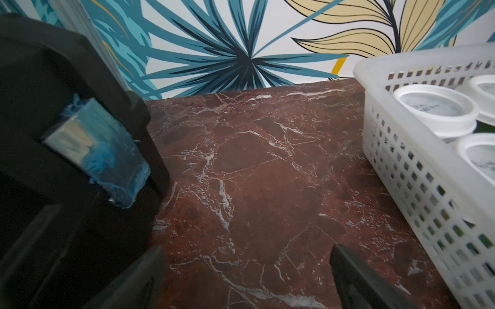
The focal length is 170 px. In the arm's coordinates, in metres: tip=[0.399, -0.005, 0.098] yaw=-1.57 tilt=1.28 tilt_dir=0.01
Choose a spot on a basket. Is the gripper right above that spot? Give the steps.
Basket: at (442, 195)
Spot straight below the gripper: (253, 289)
Gap right in the picture ~ 0.135 m
Gap up in the picture ~ 0.034 m
Picture right, in the arm's axes = (cos(yaw), sin(yaw)) = (cos(-1.57), sin(-1.57)) = (0.001, -1.000)
Picture up, in the arm's axes = (-sin(yaw), cos(yaw)) = (1.000, 0.001)
Move = gap right * picture right + gap up * picture up = 0.135 * (0.001, -1.000) + 0.034 * (1.000, 0.001) = (0.034, -0.135) m
New position = tip + move = (0.399, -0.005) + (0.034, -0.135) = (0.433, -0.140) m
Length of the move = sqrt(0.034**2 + (-0.135)**2) = 0.139 m
Lined up (within 0.02 m)? 0.139 >= 0.02, so no
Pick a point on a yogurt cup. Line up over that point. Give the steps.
Yogurt cup: at (444, 108)
Spot straight below the gripper: (253, 289)
Gap right in the picture ~ 0.189 m
Gap up in the picture ~ 0.112 m
Picture right, in the arm's axes = (cos(yaw), sin(yaw)) = (cos(-1.57), sin(-1.57)) = (0.001, -1.000)
Picture up, in the arm's axes = (-sin(yaw), cos(yaw)) = (1.000, 0.001)
Move = gap right * picture right + gap up * picture up = 0.189 * (0.001, -1.000) + 0.112 * (1.000, 0.001) = (0.112, -0.189) m
New position = tip + move = (0.399, -0.005) + (0.112, -0.189) = (0.511, -0.194) m
Length of the move = sqrt(0.112**2 + (-0.189)**2) = 0.220 m
Lined up before the move (within 0.02 m)? 0.220 >= 0.02, so no
